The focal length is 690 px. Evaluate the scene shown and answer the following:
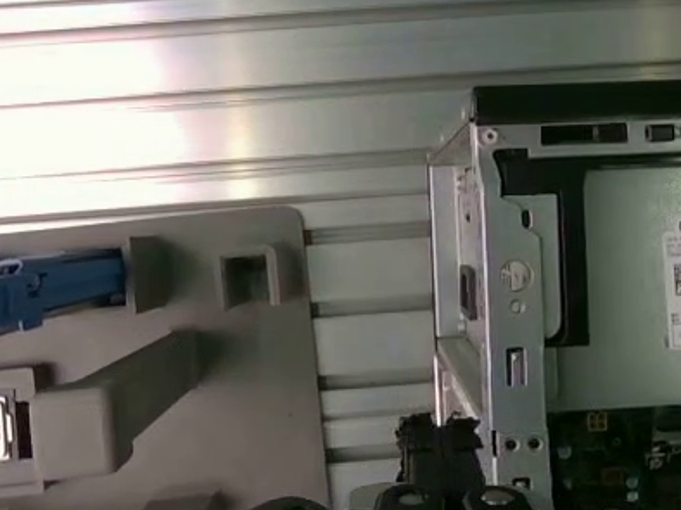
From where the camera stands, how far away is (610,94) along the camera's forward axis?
0.648 feet

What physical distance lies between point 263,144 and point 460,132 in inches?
6.32

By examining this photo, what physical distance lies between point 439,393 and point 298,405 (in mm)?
75

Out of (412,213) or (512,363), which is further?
(412,213)

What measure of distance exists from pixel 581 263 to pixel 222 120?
0.755 feet

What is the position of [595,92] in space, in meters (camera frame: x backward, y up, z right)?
(-0.198, 0.049, 0.077)

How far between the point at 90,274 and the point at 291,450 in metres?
0.144

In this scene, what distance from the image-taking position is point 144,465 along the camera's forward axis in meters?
0.376

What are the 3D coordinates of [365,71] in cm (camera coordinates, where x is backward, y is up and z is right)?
(-36.4, 9.9, 1.4)

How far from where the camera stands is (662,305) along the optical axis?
0.689 ft

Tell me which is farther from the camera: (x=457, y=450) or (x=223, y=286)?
(x=223, y=286)

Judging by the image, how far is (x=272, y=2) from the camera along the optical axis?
0.365 m

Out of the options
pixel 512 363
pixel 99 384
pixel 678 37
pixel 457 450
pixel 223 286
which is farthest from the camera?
pixel 678 37

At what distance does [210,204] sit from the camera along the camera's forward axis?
373 mm

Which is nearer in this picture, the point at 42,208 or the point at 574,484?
the point at 574,484

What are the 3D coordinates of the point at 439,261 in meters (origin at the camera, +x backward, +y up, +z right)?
(-0.359, -0.003, 0.053)

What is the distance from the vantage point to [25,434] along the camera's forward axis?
375 mm

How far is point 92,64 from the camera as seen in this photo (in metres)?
0.372

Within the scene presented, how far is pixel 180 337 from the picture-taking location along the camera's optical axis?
0.354 meters

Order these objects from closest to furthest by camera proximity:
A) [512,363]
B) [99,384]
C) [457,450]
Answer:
[457,450] → [512,363] → [99,384]

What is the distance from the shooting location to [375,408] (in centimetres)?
37.4

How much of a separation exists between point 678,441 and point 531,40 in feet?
0.733

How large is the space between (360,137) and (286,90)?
4.7 cm
